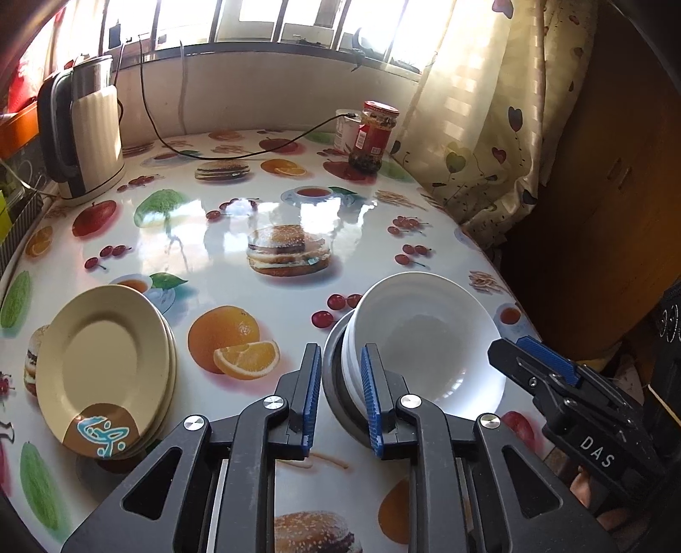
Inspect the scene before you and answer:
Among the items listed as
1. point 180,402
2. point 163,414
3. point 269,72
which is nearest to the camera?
point 163,414

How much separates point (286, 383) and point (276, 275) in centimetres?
18.0

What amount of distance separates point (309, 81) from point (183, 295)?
542 millimetres

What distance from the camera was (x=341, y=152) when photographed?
50.6cm

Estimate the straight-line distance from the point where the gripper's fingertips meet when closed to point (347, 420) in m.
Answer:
0.053

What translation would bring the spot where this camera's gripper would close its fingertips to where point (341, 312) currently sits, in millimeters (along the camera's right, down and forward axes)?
(3, -9, 119)

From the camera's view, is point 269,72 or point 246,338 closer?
point 246,338

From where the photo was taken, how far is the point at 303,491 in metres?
0.141

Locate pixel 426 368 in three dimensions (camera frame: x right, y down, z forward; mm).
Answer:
(55, 52, 152)

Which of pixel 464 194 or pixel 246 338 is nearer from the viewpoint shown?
pixel 246 338

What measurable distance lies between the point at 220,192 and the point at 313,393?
1.098ft

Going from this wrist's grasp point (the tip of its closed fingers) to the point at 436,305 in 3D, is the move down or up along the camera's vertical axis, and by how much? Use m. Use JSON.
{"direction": "up", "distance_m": 0.021}

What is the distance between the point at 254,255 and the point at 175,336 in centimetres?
12.1

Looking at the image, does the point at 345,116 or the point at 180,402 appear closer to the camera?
the point at 180,402

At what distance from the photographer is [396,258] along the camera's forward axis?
0.319m

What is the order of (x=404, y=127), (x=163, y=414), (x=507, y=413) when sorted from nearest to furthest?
(x=163, y=414) → (x=507, y=413) → (x=404, y=127)

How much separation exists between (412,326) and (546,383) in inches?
3.52

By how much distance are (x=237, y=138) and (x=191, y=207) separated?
0.902 feet

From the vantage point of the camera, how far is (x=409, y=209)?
40.8 centimetres

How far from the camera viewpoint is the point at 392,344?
0.500ft

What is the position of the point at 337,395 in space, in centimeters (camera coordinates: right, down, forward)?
(-0.1, 6.6, 14.7)

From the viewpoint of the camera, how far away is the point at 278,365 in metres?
0.201

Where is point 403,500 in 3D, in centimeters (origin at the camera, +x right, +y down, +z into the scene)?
(5.0, 16.7, 14.7)

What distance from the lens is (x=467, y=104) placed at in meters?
0.418

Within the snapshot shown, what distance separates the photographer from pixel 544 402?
8.8cm

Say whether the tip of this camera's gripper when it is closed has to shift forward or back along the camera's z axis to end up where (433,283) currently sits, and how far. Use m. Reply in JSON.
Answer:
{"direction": "forward", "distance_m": 0.031}

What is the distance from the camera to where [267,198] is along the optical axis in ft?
1.119
